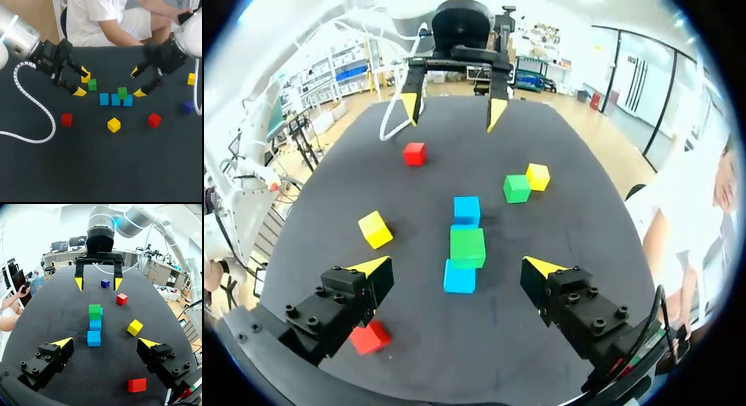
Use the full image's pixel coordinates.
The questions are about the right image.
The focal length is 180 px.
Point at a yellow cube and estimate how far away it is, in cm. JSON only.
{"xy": [539, 177], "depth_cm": 25.4}
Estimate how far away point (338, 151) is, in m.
0.35
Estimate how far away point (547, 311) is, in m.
0.06
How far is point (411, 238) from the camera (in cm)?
21.7
